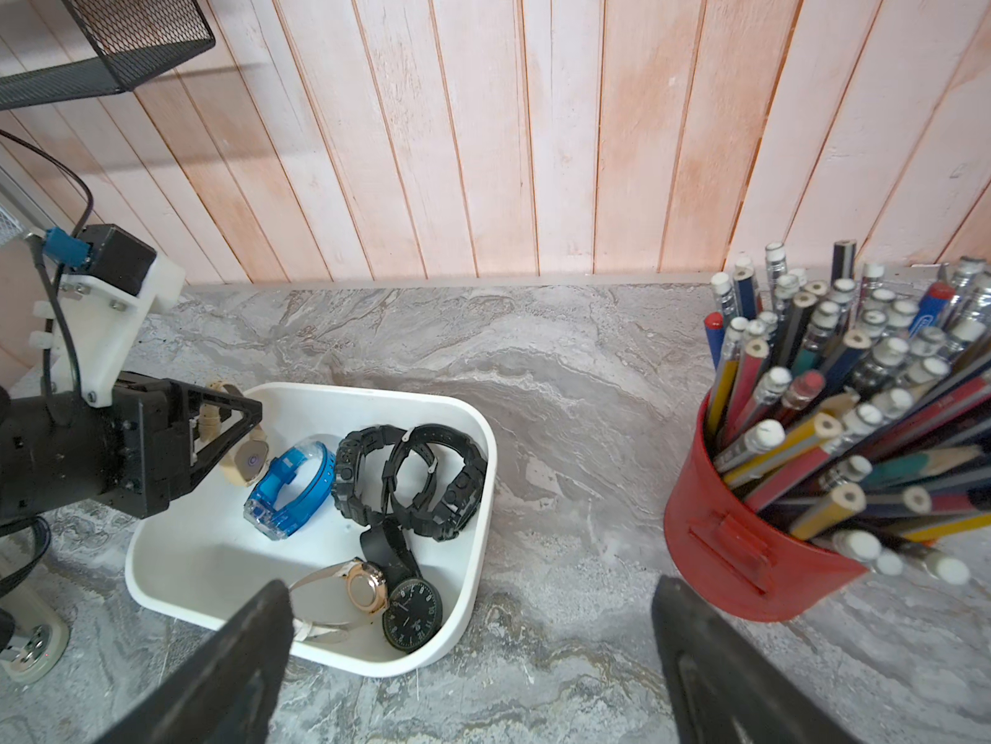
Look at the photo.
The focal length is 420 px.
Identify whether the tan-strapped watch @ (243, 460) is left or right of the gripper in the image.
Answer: left
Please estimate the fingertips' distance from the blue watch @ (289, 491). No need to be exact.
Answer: 309 mm
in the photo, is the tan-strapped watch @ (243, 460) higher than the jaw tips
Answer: yes
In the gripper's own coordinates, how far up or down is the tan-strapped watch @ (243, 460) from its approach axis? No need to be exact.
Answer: down: 125 mm
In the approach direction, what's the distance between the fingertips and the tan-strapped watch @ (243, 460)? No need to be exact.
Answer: 205 mm
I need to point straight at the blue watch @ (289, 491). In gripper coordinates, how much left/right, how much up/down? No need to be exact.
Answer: left: 163 mm, down: 159 mm
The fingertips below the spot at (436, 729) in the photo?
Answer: no
